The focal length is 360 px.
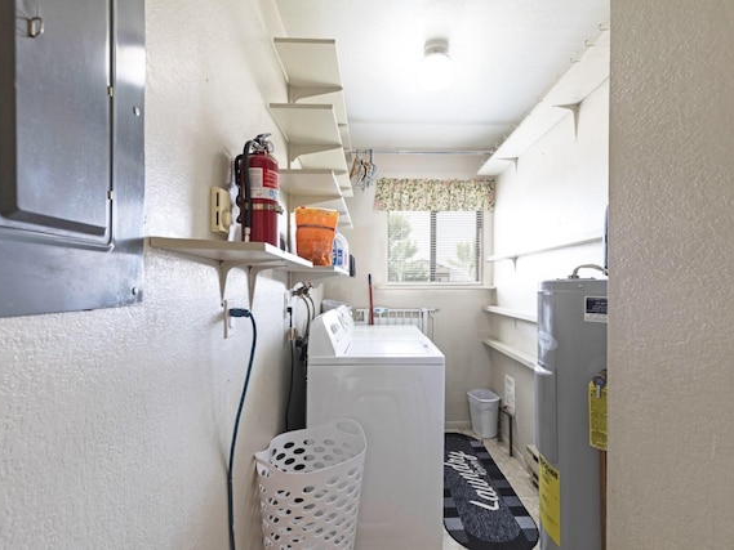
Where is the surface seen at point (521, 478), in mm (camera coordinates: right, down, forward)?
(1067, 1413, 2548)

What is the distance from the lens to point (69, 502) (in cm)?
49

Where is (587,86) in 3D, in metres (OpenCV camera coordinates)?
(1.15, -0.98, 1.93)

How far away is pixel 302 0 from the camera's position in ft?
5.49

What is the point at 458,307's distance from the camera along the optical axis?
349 centimetres

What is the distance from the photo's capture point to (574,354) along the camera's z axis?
1.13 meters

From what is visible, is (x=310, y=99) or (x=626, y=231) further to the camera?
(x=310, y=99)

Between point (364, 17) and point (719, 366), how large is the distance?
6.35ft

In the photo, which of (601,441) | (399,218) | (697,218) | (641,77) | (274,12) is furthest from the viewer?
(399,218)

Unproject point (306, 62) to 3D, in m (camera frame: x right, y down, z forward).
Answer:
(-0.28, -0.96, 1.62)

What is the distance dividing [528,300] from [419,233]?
1.23 metres

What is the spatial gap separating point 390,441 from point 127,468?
1221mm

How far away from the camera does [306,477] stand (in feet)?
3.88

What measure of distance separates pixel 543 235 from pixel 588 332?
5.43 ft

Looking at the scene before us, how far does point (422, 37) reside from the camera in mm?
1911

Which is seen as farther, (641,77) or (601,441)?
(601,441)

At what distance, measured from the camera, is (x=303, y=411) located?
87.6 inches

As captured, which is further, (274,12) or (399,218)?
(399,218)

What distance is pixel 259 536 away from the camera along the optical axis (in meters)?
1.41

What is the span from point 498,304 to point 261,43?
9.28 ft

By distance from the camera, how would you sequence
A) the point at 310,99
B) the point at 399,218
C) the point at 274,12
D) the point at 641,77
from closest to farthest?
1. the point at 641,77
2. the point at 274,12
3. the point at 310,99
4. the point at 399,218

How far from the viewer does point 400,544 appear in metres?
1.64

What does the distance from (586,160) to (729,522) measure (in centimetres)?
202
